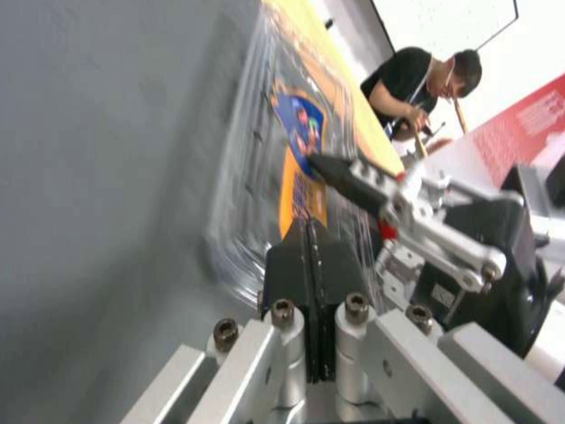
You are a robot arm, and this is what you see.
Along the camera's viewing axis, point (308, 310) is ten centimetres out.
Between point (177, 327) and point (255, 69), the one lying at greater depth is point (255, 69).
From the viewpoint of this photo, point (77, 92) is twelve centimetres away.
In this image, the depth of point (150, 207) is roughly thirteen centimetres.
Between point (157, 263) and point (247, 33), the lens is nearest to point (157, 263).
